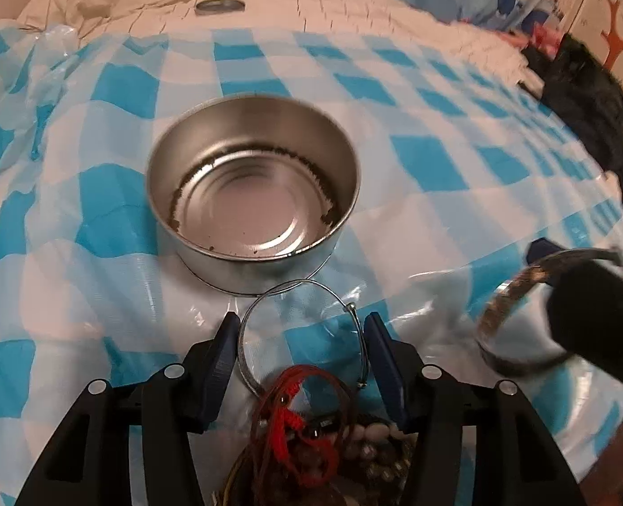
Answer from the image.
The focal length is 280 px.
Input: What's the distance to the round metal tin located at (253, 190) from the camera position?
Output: 16 cm
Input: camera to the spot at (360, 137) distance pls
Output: 19 cm
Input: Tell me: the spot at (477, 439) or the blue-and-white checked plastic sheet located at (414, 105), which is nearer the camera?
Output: the spot at (477, 439)
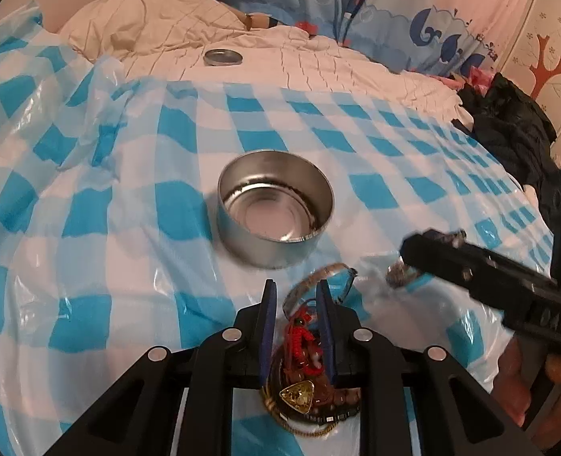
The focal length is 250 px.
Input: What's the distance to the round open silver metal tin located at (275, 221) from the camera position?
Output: 23 cm
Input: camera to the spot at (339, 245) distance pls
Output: 23 cm
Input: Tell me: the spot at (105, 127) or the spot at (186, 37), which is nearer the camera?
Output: the spot at (105, 127)
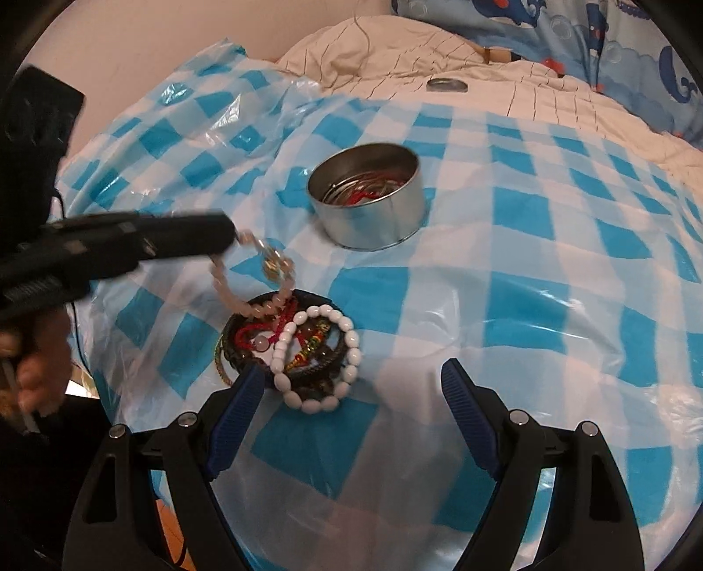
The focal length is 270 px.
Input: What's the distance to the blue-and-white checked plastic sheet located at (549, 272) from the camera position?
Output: 15 cm
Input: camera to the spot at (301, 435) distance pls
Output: 13 cm
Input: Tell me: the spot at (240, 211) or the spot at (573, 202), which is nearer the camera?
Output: the spot at (573, 202)
